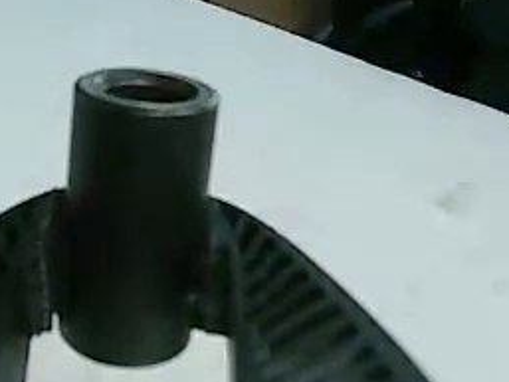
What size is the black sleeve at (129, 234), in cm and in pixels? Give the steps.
True size ≈ 4.1 cm
Endpoints: (123, 367), (138, 70)
Size in pixels = √((138 - 123)² + (367 - 70)²) = 297 px
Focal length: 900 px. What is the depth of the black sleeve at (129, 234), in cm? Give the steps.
Distance = focal length · true size / size in pixels = 900 · 4.1 / 297 = 12.4 cm
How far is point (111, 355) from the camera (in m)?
0.123
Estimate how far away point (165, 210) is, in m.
0.119
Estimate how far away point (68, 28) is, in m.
0.485
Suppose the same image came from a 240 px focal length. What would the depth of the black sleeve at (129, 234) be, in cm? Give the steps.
Distance = focal length · true size / size in pixels = 240 · 4.1 / 297 = 3.3 cm
